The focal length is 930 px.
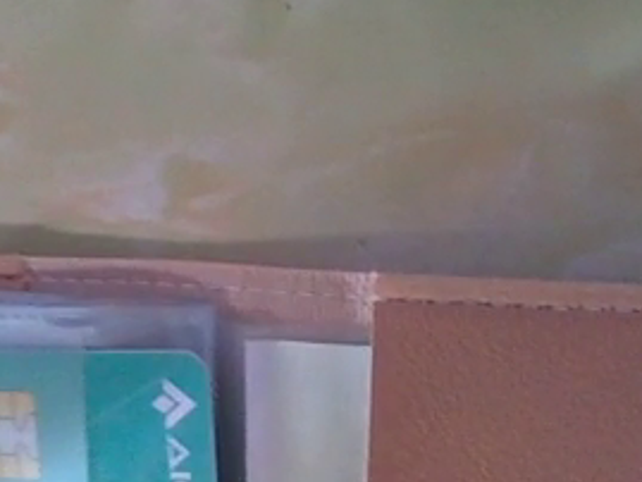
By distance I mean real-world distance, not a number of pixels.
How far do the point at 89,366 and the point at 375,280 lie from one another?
36mm

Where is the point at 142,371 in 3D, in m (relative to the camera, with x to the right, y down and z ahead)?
(-0.021, 0.016, 0.109)

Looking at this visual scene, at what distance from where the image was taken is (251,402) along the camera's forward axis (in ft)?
0.37

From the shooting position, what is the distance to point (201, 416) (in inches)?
4.29

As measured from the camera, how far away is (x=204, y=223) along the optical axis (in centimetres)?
11.3

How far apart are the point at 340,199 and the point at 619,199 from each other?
3.0cm

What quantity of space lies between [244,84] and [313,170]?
13mm

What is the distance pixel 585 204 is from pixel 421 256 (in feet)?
0.06

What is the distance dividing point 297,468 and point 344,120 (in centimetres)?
4.2

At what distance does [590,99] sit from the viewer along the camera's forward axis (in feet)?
0.34

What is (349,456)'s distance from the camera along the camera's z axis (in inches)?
4.40

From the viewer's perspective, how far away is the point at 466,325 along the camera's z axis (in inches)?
4.27

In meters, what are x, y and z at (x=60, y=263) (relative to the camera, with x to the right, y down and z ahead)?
(-0.033, 0.003, 0.117)

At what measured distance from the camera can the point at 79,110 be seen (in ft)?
0.38

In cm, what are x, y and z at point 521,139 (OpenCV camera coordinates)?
(2.2, -1.1, 10.6)

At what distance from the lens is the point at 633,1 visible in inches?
4.07

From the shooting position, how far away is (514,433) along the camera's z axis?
0.11 meters

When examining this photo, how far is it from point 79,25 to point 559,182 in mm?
60
